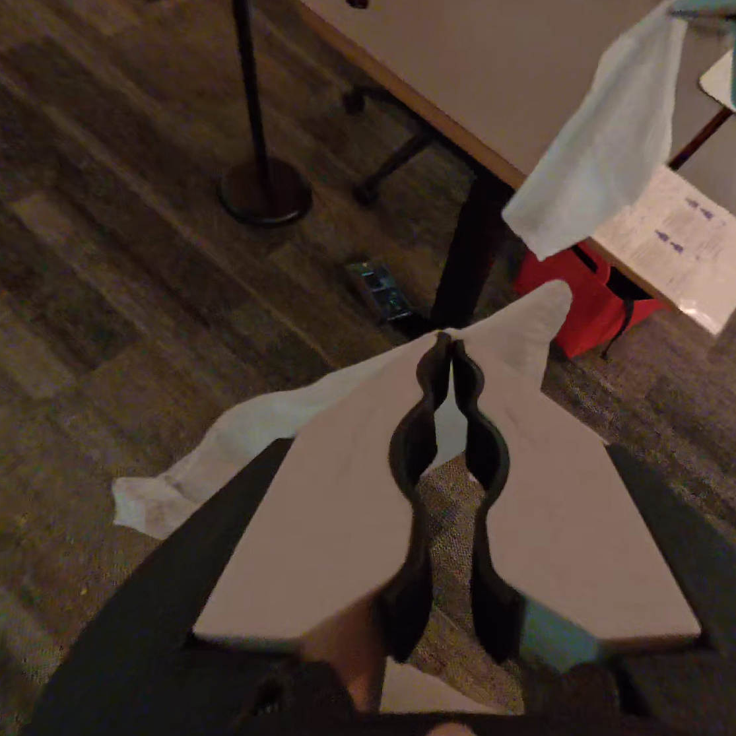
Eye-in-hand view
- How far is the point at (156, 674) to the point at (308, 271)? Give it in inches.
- around 57.7 in
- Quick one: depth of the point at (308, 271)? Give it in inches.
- around 58.9 in
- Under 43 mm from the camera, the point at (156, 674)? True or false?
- false
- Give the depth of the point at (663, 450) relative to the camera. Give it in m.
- around 1.288 m
